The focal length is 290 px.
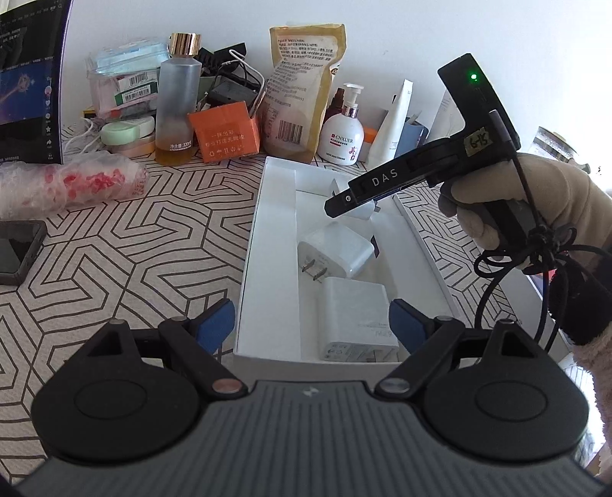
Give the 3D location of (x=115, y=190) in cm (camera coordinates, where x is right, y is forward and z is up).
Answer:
(-20.9, 25.3, 5.0)

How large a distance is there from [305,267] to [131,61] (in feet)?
1.191

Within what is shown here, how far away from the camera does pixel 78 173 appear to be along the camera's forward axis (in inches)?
8.75

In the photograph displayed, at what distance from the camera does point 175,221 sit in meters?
0.264

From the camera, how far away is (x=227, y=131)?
35.4 centimetres

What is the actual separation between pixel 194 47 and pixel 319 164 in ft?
0.901

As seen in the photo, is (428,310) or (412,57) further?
(412,57)

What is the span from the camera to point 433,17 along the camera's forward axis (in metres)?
0.431

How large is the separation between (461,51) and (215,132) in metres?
0.557

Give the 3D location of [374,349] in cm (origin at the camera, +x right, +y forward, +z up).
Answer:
(4.3, 17.7, -7.5)

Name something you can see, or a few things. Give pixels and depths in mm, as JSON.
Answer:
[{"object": "shallow white cardboard tray", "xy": [267, 249], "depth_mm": 220}, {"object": "geometric-patterned tablecloth", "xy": [126, 259], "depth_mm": 210}, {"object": "flat white rectangular power adapter", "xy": [354, 325], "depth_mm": 183}, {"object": "smaller white cube plug charger", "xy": [336, 250], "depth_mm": 238}]

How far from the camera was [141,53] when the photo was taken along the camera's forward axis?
0.952ft

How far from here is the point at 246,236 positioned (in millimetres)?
275

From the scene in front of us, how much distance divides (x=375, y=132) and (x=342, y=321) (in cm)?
42.7

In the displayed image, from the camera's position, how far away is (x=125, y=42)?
39.2 centimetres

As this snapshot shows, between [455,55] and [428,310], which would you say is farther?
[455,55]

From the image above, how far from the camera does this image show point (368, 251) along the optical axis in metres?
0.252

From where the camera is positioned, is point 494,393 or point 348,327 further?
point 348,327
